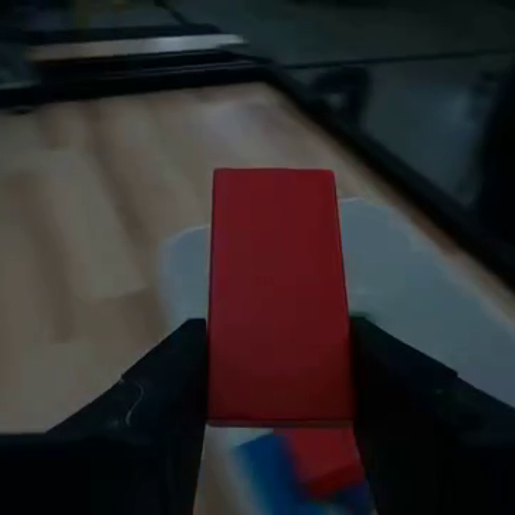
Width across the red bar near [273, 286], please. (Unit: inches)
1.2 in.
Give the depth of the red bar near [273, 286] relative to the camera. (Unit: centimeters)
10.1 cm.
